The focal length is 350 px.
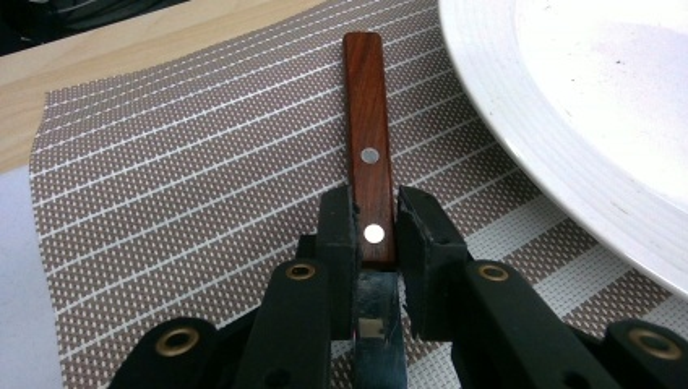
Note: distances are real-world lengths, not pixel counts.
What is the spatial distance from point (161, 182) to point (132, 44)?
0.340 feet

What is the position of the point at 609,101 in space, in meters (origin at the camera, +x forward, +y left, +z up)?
(0.132, -0.100, 0.035)

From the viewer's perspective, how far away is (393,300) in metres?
0.084

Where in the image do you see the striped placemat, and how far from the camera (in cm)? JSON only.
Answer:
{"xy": [185, 185], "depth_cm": 11.9}

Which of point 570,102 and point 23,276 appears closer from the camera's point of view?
point 23,276

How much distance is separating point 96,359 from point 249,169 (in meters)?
0.069

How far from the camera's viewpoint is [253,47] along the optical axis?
0.526 feet

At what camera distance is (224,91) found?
13.9 cm

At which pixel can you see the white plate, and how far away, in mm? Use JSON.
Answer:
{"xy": [584, 104], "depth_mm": 130}

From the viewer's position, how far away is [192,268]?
107 millimetres

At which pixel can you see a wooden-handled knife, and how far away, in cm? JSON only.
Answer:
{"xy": [369, 154], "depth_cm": 10.0}

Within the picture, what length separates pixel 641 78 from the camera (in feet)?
0.449

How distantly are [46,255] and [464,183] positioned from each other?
13.6 cm

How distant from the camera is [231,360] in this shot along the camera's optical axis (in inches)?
2.40

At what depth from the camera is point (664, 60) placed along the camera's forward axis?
0.462 ft

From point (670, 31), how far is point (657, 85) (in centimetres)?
3.3

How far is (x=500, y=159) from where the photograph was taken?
126mm

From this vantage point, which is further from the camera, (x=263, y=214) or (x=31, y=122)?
(x=31, y=122)

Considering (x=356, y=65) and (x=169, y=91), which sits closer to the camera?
(x=356, y=65)

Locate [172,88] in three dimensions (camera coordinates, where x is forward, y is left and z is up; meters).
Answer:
(0.145, 0.071, 0.044)
